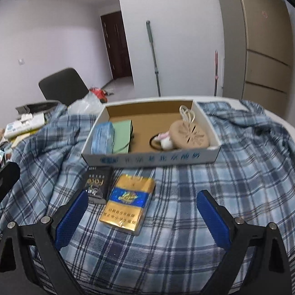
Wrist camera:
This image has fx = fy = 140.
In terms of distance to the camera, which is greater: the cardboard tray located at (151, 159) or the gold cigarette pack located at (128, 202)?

The cardboard tray, by depth.

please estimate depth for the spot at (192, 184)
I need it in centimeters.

Close to 20.7 cm.

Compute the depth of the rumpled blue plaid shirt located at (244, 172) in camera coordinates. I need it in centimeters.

About 20.6 cm.

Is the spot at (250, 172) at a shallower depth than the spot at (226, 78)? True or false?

true

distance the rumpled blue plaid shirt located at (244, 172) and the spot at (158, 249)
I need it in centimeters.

About 19.3 cm, straight-line.

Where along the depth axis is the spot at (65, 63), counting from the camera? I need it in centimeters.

Close to 175.5 cm.

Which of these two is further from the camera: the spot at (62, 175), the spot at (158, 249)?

The spot at (62, 175), I'd say.

